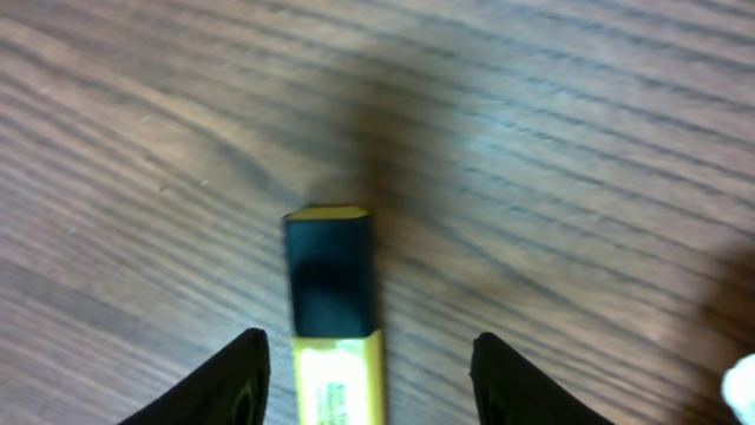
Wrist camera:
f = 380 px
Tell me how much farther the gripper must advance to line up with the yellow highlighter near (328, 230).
That'd be 1.8cm.
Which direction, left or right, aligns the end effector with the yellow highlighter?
Left, no doubt.
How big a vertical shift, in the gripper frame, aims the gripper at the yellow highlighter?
A correction of 2.4cm up.
